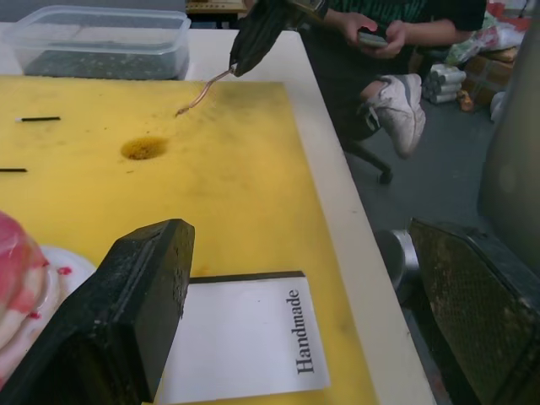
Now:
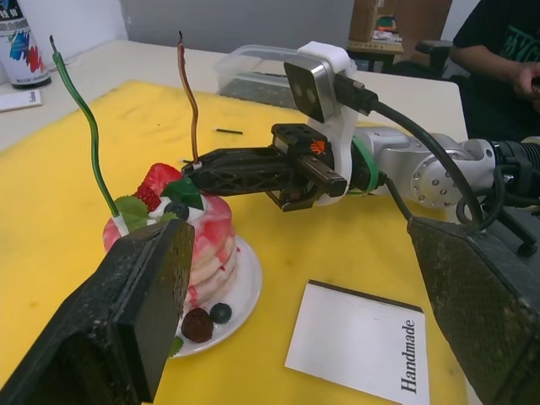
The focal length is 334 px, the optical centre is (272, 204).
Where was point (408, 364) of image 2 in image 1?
[300, 341]
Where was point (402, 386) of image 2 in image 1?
[298, 370]
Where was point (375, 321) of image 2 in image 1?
[257, 304]
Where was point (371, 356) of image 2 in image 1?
[259, 348]
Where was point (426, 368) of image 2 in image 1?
[319, 338]
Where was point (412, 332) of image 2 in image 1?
[297, 302]
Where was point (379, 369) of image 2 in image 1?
[270, 360]
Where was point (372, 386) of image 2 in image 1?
[266, 383]
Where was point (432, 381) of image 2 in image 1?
[327, 350]
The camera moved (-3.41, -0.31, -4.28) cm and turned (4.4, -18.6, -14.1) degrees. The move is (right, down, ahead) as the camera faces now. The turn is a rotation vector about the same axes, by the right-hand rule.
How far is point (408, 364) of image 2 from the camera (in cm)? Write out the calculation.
In image 1: (300, 341)
Lens distortion: small
With the camera's turn undone = (300, 341) rotated by (-4.4, 18.6, 14.1) degrees = (375, 400)
Shift in y = 400 - 364 = 36 px
Pixels from centre = 400 - 204 = 196 px
Depth = (focal length * move down - pixels from centre * move ahead) / shift = (334 * (-0.31) - 196 * (-4.28)) / 36 = (-103.54 - (-838.88)) / 36 = 735.34 / 36 = 20.4 cm
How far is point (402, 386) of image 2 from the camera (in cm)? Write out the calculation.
In image 1: (298, 370)
Lens distortion: small
With the camera's turn undone = (298, 370) rotated by (-4.4, 18.6, 14.1) degrees = (366, 431)
Shift in y = 431 - 386 = 45 px
Pixels from centre = 431 - 204 = 227 px
Depth = (focal length * move down - pixels from centre * move ahead) / shift = (334 * (-0.31) - 227 * (-4.28)) / 45 = (-103.54 - (-971.56)) / 45 = 868.02 / 45 = 19.3 cm
